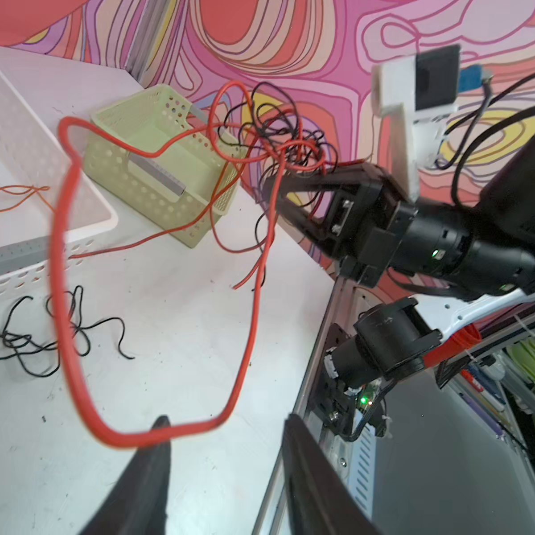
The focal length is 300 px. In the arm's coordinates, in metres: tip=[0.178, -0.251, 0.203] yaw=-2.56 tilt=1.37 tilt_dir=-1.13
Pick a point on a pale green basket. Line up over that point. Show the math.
Pale green basket: at (166, 188)
Going straight down, the gripper lands: below the picture
Error right in the picture ≈ -0.012 m
Error up in the picture ≈ 0.332 m
Picture right, in the arm's axes = (cos(yaw), sin(yaw)) = (cos(-2.56), sin(-2.56)) = (-0.836, -0.549)
Picture up, in the arm's axes = (-sin(yaw), cos(yaw)) = (0.549, -0.836)
Move = error right × picture right + error up × picture up = -0.012 × (-0.836, -0.549) + 0.332 × (0.549, -0.836) = (0.192, -0.271) m
Target = tip + move = (0.178, -0.251) + (0.192, -0.271) = (0.370, -0.522) m
Length of the move = √(0.192² + (-0.271)²) = 0.332 m
Lined up before moving (within 0.02 m)? 0.332 ≥ 0.02, so no
